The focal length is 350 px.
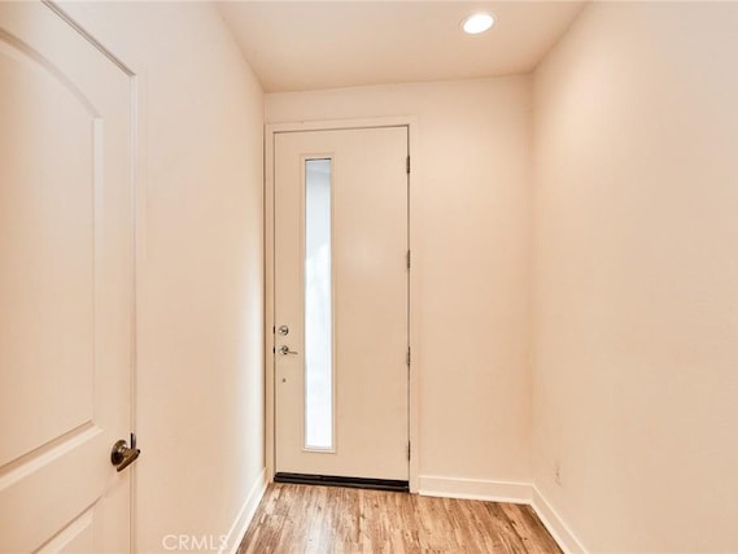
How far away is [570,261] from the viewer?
5.64 feet

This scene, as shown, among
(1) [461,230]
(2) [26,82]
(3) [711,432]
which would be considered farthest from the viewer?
(1) [461,230]

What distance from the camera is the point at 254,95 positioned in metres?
2.15

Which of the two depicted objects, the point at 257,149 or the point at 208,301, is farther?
the point at 257,149

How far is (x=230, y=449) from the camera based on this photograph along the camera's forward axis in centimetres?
174

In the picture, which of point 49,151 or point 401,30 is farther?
point 401,30

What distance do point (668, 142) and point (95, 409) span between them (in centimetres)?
186

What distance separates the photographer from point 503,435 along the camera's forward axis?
2.15 meters

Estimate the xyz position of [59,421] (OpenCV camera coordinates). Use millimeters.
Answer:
(-701, 326, 798)

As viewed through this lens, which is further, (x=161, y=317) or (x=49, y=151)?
(x=161, y=317)

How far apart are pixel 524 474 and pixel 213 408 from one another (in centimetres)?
188

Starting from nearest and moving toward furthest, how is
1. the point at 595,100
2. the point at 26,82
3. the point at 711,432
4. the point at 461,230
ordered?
the point at 26,82 → the point at 711,432 → the point at 595,100 → the point at 461,230

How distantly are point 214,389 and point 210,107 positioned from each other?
49.8 inches

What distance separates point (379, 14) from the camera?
1640 millimetres

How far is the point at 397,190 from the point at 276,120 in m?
0.95

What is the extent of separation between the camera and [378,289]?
7.38 feet

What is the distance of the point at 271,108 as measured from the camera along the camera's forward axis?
7.70 feet

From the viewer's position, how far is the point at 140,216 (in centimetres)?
106

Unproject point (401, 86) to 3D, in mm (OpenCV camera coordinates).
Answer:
(216, -1241, 2242)

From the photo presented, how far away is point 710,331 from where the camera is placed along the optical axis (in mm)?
957

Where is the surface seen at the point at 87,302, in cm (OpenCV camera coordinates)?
(-70, 6, 87)

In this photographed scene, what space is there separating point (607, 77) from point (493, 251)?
102 centimetres

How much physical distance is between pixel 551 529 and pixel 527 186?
1.96 metres
